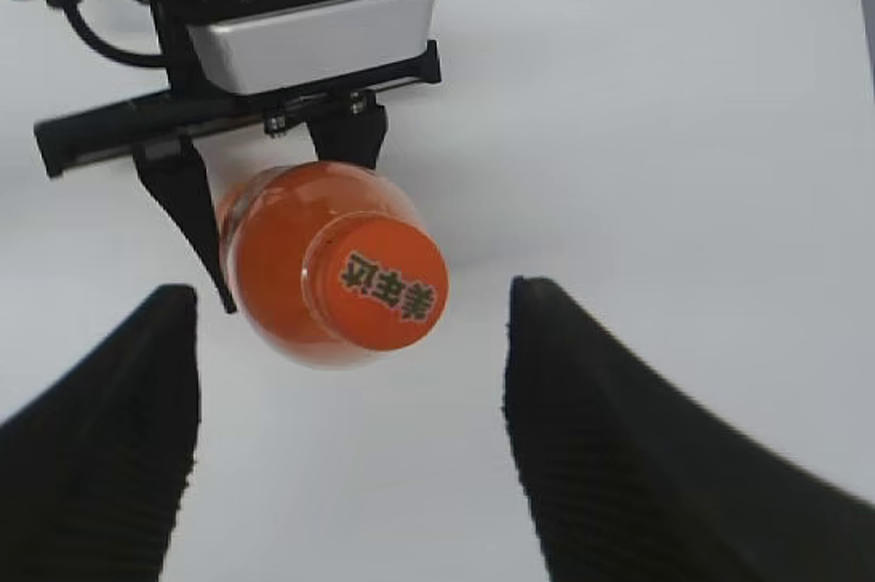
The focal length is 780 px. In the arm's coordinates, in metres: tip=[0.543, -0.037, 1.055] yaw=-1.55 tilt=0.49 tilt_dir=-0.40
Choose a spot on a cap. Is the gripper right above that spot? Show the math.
Cap: at (378, 277)
Spot straight below the gripper: (295, 292)
Offset right in the image ≈ 0.016 m
Offset up in the image ≈ 0.004 m
Image right, in the arm's axes = (cos(yaw), sin(yaw)) = (cos(-1.55), sin(-1.55)) = (0.021, -1.000)
Image up, in the arm's axes = (-sin(yaw), cos(yaw)) = (1.000, 0.021)
Move = offset right × image right + offset up × image up = 0.016 × (0.021, -1.000) + 0.004 × (1.000, 0.021) = (0.004, -0.016) m
New position = tip + move = (0.543, -0.037) + (0.004, -0.016) = (0.547, -0.053) m
Distance to move = √(0.004² + (-0.016)²) = 0.016 m
Lined up (within 0.02 m)? 0.016 < 0.02, so yes
